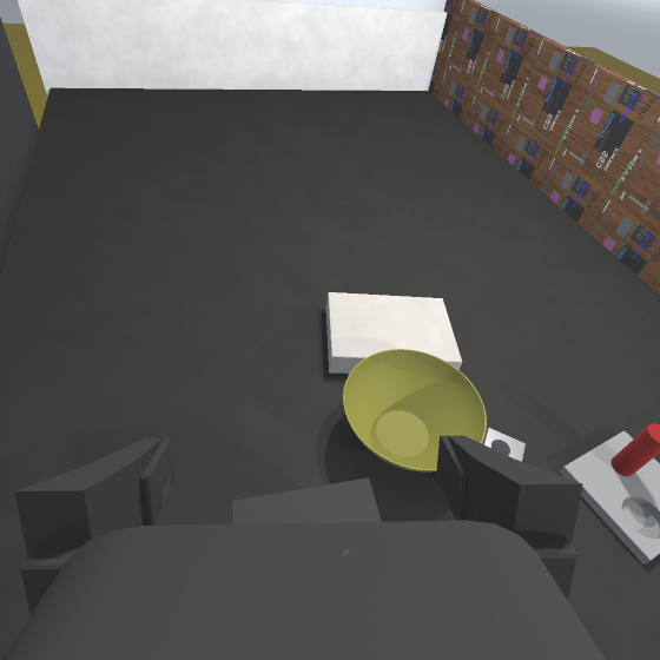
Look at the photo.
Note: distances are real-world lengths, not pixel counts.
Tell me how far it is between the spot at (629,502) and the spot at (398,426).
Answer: 25.7cm
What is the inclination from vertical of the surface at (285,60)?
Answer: 0 degrees
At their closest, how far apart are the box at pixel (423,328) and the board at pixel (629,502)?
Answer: 15.7cm
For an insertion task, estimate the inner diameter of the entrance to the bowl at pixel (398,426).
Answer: 14.8cm
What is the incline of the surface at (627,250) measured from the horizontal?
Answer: 90 degrees
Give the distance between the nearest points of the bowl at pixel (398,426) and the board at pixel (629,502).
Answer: 11.3cm
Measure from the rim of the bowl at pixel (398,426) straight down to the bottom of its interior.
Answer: 5.8cm
